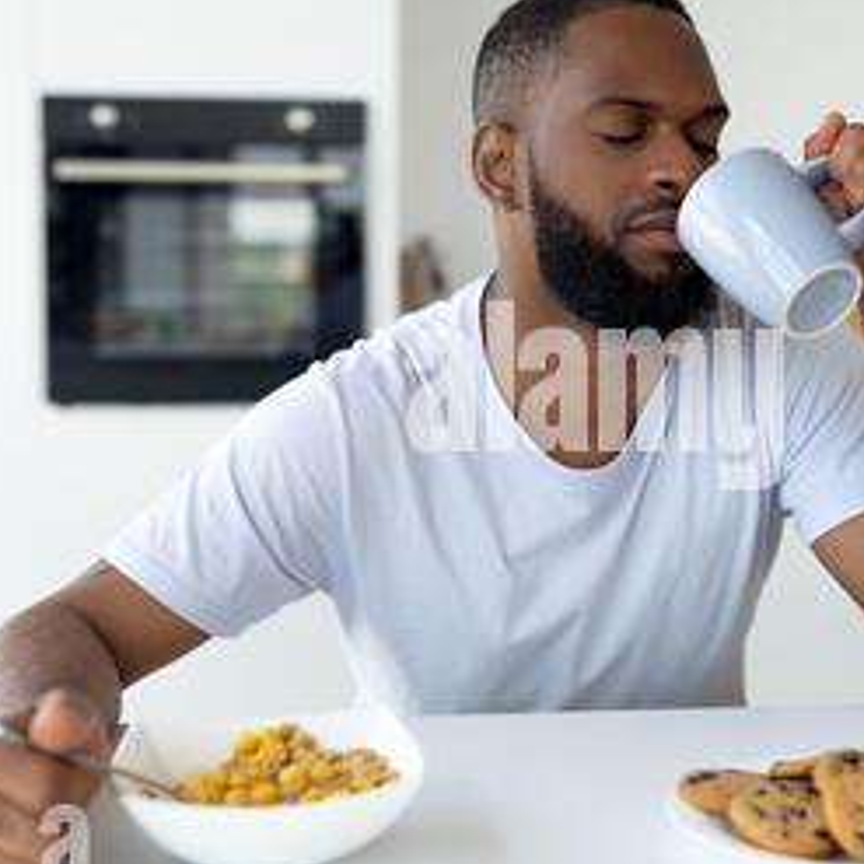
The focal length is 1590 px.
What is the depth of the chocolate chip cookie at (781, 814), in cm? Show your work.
Edge pixels: (724, 815), (829, 832)
True span ≈ 5.4 cm
Apparent span = √((829 − 724)² + (832 − 815)²) = 106 px
Distance from the camera = focal length × true span / apparent span = 1590 × 5.4 / 106 = 81.0 cm
